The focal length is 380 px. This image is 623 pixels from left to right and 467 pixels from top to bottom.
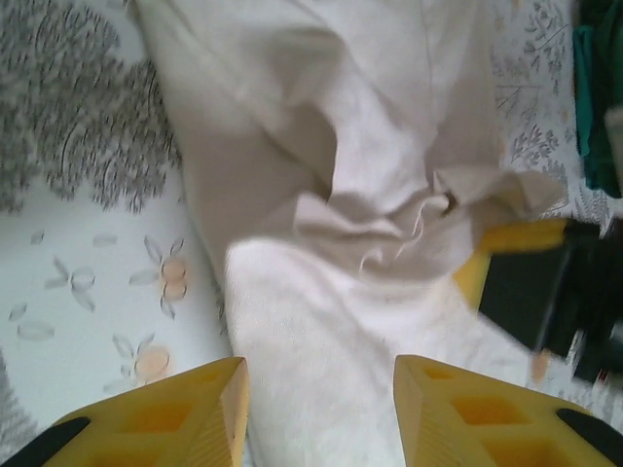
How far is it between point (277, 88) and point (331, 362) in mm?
131

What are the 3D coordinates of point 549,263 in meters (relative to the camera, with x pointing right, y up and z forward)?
(0.110, -0.014, 0.176)

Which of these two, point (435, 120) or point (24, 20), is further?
point (435, 120)

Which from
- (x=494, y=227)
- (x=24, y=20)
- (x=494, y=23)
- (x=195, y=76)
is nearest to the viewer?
(x=24, y=20)

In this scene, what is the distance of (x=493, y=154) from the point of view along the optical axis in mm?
292

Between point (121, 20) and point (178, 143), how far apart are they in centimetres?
4.7

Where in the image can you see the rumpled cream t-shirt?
(321, 293)

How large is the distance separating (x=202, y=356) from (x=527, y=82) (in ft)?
1.16

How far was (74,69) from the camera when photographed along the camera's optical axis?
12.8cm

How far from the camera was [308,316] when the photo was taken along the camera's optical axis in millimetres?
171

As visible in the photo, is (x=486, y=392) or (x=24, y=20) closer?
(x=486, y=392)

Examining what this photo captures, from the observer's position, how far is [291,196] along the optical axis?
0.556ft

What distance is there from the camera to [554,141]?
0.38 meters

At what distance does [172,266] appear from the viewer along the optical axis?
0.15 meters

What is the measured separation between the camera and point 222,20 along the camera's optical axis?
0.525 ft

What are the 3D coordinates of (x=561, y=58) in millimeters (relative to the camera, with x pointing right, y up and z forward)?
(253, 180, 385)

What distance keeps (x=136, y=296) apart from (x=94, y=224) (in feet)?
0.10

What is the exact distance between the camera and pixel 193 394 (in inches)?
2.81
